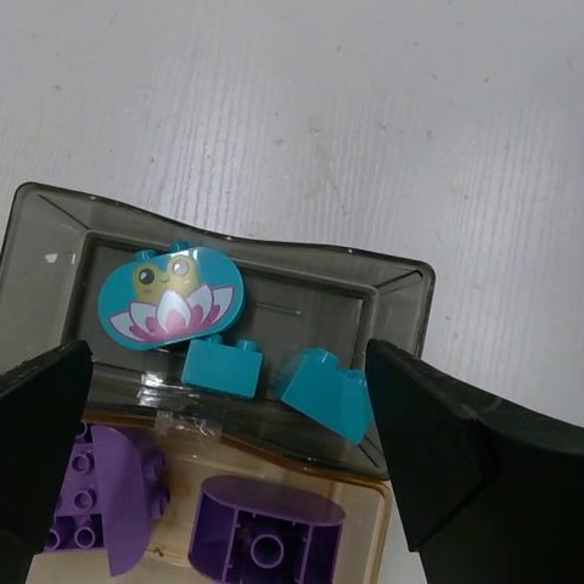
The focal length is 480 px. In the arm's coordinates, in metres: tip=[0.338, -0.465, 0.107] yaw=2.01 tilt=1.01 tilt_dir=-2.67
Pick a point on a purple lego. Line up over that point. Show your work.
Purple lego: pixel (262, 532)
Spot straight below the gripper: (235, 352)
Offset right in the image ≈ 0.011 m
Offset up in the image ≈ -0.071 m
Image right, in the arm's axes = (cos(yaw), sin(yaw)) = (cos(2.01), sin(2.01)) = (-0.425, 0.905)
Image up, in the arm's axes = (-sin(yaw), cos(yaw)) = (-0.905, -0.425)
Move = offset right · image right + offset up · image up = 0.011 · (-0.425, 0.905) + (-0.071) · (-0.905, -0.425) = (0.060, 0.040) m
Goal = tip + move = (0.338, -0.465) + (0.060, 0.040) = (0.398, -0.425) m
Distance to move = √(0.060² + 0.040²) = 0.072 m
Lined up to begin with (within 0.02 m)? 0.072 ≥ 0.02, so no
